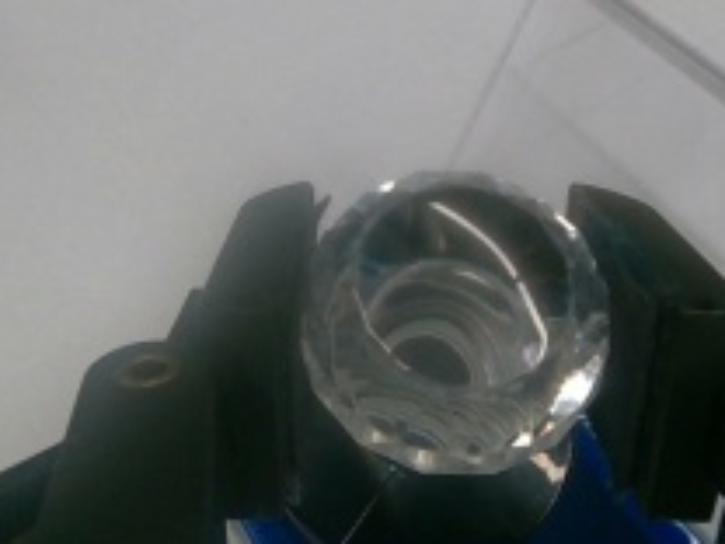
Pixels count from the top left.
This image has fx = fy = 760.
Prompt: Can you see whether pixel (447, 99) or the crystal-knob stamp located at (454, 319) is farther from the camera?
Response: pixel (447, 99)

Prompt: Pixel (304, 33) — depth, in millimetres? Digits only.
Response: 286

Prompt: What's the camera depth reading for pixel (545, 336), in millimetres? Digits only.
Response: 86

Prompt: Distance between pixel (545, 336) and the crystal-knob stamp located at (454, 319) please
(in millimetres) Digits only.
Response: 10

